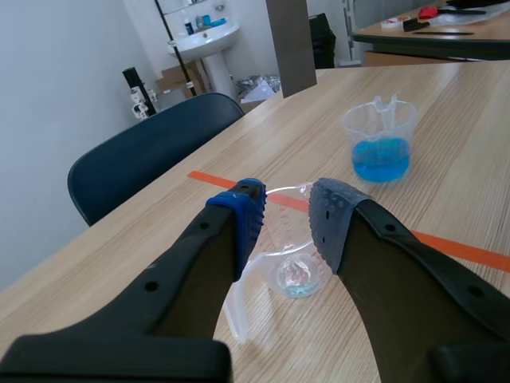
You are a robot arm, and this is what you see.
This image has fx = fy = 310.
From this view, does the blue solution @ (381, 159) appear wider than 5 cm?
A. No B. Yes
B.
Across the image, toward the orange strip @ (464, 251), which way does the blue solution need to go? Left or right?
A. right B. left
A.
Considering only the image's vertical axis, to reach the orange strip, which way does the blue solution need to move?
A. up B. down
B.
